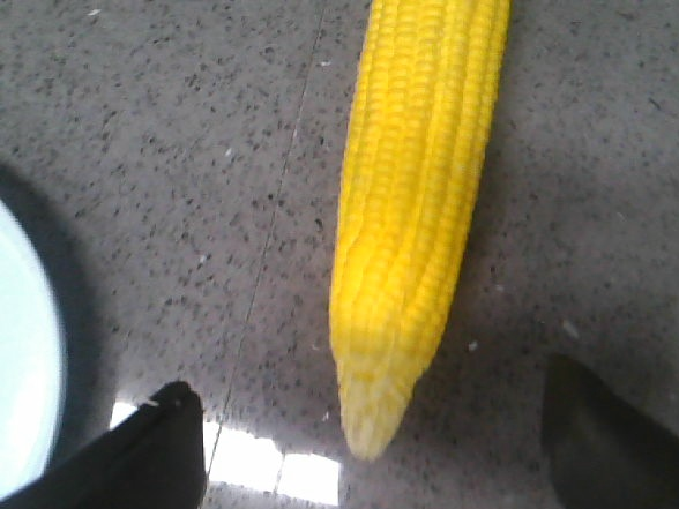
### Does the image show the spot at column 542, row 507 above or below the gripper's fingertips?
below

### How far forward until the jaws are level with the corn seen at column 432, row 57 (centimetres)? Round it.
approx. 11 centimetres

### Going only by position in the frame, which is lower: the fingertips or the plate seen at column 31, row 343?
the fingertips

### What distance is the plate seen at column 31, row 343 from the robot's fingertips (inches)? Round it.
approx. 6 inches

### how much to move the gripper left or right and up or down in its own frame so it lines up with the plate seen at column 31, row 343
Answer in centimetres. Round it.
left 13 centimetres; down 3 centimetres

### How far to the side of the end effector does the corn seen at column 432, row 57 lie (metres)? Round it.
right 0.02 metres

